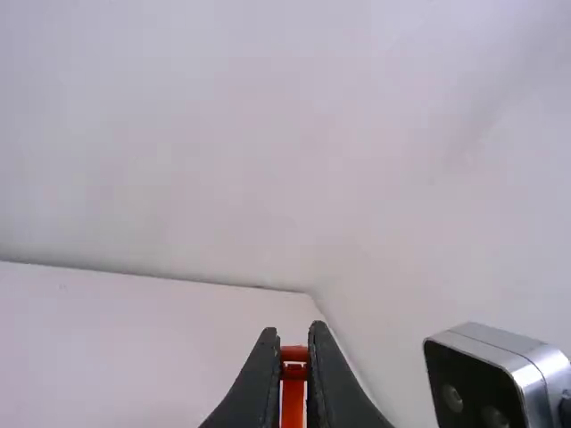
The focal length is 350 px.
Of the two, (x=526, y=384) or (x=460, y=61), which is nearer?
(x=526, y=384)

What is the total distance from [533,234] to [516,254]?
58mm

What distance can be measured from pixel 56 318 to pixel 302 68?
0.46m

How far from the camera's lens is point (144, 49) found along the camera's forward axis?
14.57 inches

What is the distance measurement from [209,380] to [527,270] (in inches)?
27.21

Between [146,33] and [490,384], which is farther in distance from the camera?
[146,33]

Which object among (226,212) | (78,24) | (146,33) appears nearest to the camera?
(78,24)

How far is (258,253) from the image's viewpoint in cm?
76.0

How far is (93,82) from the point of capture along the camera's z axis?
36.6cm

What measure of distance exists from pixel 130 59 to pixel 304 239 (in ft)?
1.77

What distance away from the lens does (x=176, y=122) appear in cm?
44.9

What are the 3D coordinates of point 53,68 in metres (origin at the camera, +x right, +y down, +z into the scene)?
(-0.237, -0.147, 0.340)

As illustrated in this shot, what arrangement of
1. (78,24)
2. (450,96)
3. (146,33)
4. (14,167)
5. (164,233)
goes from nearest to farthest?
(78,24)
(146,33)
(14,167)
(164,233)
(450,96)

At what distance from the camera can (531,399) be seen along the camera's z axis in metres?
0.10

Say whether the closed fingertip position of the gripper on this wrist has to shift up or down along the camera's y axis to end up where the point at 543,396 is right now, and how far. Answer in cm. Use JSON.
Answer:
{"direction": "down", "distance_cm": 1.7}

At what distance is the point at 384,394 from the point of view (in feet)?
2.83

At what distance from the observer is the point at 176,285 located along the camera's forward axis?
0.64m

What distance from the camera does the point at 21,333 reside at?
394mm

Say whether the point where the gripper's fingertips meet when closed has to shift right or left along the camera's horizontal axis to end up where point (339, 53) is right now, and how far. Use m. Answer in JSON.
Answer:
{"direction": "right", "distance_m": 0.067}

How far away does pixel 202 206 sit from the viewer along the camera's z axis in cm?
57.7

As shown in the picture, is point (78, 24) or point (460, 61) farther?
point (460, 61)

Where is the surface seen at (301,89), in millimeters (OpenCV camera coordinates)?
(12, -189, 514)

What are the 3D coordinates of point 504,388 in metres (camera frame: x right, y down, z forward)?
(0.065, 0.053, 0.106)

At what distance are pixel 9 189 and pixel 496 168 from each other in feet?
3.07

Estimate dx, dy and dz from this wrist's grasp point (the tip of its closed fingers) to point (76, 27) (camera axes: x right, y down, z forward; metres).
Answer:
(-0.206, -0.215, 0.232)

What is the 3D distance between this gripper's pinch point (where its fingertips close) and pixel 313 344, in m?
0.02

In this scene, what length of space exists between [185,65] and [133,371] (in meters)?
0.40
